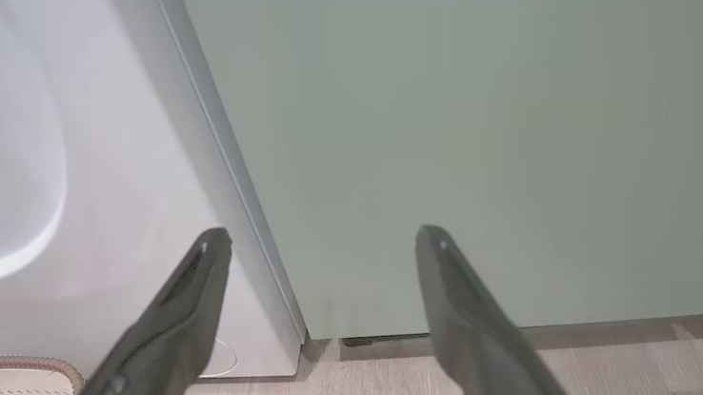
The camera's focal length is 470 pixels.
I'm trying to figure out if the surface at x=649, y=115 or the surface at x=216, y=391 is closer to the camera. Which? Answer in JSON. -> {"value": "surface at x=649, y=115"}
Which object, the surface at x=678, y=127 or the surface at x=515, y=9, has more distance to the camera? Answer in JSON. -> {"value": "surface at x=678, y=127"}
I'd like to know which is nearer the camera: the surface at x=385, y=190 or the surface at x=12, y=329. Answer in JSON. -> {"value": "surface at x=385, y=190"}
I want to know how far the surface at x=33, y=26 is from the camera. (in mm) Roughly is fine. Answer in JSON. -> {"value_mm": 270}
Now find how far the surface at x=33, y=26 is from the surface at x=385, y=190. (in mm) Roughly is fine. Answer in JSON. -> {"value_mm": 263}
